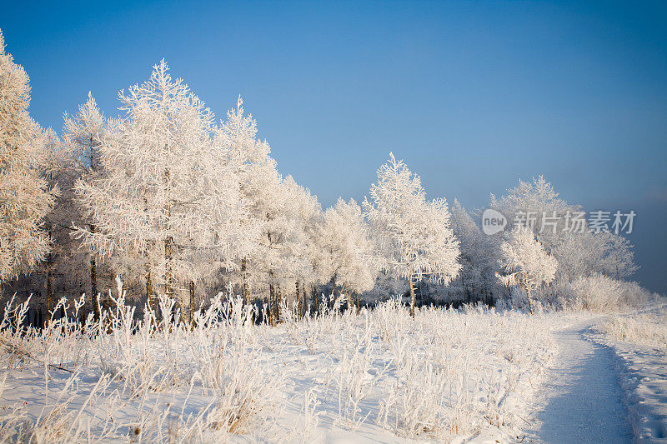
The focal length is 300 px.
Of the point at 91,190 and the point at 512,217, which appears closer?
the point at 91,190

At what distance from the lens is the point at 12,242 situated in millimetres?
10391

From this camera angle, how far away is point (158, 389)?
9.62 ft

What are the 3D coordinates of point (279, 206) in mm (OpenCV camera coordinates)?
(-2939, -866, 16375)

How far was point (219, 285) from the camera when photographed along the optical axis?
75.2 feet

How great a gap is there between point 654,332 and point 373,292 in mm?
25769

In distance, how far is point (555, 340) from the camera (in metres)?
10.9

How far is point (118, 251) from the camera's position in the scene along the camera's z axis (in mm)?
12289

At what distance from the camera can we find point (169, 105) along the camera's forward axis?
1131 cm

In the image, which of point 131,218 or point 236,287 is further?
point 236,287

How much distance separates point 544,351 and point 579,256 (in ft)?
84.9

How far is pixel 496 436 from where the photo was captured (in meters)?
3.26

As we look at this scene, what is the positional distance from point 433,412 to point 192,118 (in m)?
11.7

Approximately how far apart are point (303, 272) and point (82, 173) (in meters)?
12.7

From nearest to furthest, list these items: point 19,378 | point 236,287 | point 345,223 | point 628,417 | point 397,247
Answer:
point 19,378, point 628,417, point 397,247, point 236,287, point 345,223

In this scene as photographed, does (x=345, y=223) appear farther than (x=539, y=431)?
Yes

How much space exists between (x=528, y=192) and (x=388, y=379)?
35837 millimetres

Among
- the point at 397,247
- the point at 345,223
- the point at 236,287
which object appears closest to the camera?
the point at 397,247

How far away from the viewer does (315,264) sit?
24406 millimetres

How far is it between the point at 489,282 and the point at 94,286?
34.7 meters

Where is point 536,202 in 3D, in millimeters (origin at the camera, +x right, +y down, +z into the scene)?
(21452, -2026, 31656)

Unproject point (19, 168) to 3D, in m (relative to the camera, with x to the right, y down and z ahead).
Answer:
(-11.38, -1.93, 10.86)

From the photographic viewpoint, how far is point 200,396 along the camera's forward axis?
2.94 meters
